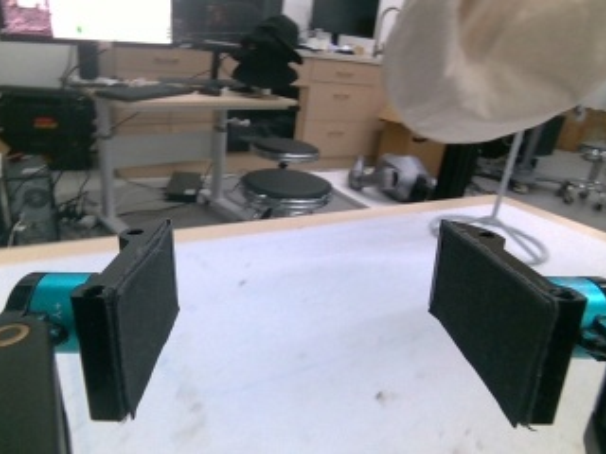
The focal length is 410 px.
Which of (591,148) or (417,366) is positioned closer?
(417,366)

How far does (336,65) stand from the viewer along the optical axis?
9.667 ft

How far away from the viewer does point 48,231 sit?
1475 millimetres

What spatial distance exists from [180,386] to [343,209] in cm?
235.1

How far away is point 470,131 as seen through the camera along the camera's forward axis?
388 millimetres

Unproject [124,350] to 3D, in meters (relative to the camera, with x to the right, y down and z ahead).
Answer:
(-0.031, 0.022, 0.069)

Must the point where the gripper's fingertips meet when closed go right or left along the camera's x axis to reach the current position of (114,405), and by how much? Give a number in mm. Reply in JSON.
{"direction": "left", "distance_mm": 32}

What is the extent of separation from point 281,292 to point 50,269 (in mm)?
203

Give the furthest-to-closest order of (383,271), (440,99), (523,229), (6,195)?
(6,195), (523,229), (383,271), (440,99)

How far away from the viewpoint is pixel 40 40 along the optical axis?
1.34 m

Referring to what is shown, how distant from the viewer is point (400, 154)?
3.14 meters

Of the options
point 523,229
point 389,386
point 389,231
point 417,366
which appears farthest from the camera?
point 523,229

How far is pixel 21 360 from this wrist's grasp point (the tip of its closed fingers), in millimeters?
72

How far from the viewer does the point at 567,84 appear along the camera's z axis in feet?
1.19

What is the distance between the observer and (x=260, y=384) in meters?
0.26

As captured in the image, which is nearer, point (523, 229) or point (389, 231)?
point (389, 231)

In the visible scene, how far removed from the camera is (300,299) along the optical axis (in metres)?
0.35

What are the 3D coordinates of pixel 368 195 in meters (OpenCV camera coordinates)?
(0.409, -0.199, 2.674)

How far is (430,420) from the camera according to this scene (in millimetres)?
254

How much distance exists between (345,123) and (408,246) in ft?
9.21

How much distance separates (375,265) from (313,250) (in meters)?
0.07

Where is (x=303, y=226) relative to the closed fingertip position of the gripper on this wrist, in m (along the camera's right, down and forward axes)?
(0.001, -0.009, 0.392)

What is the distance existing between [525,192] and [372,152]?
127.2 centimetres

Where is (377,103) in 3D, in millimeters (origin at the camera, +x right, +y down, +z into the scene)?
(572, -962, 3249)

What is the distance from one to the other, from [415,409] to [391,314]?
0.10 meters

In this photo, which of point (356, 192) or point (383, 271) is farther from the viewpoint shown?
point (356, 192)

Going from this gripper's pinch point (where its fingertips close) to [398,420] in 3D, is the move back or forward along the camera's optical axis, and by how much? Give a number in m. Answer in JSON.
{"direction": "forward", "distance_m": 0.135}
